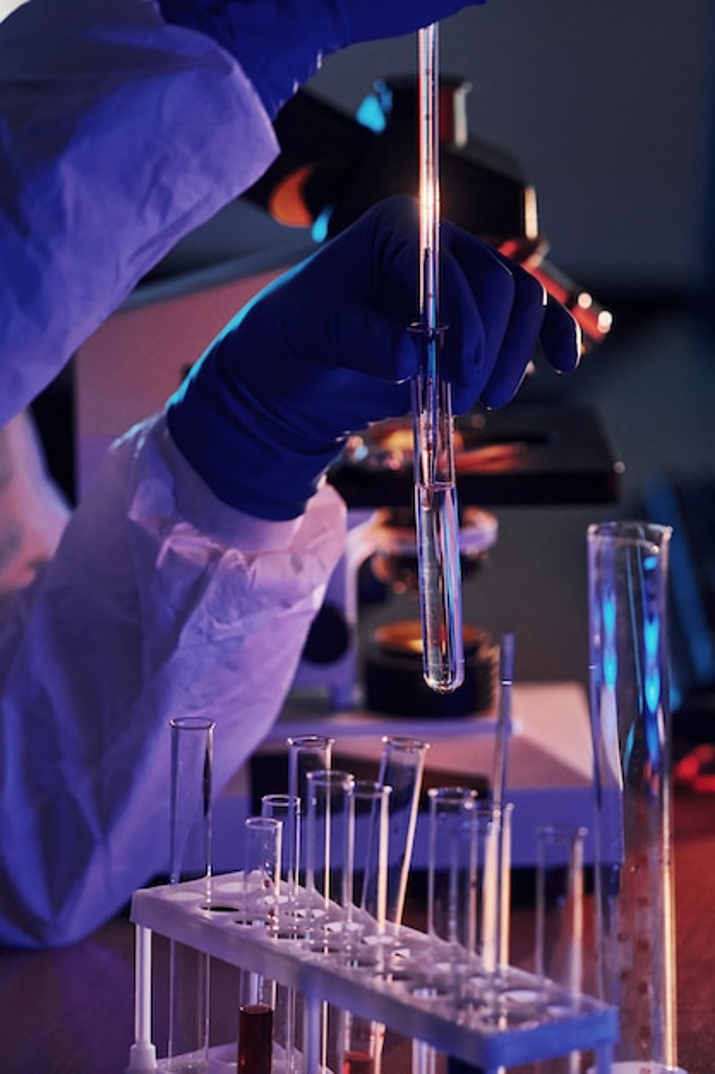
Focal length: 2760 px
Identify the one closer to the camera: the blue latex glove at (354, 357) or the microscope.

The blue latex glove is closer to the camera.

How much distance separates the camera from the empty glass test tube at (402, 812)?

About 92.5 centimeters from the camera.

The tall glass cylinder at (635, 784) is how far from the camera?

Estimated at 96.4 centimeters.

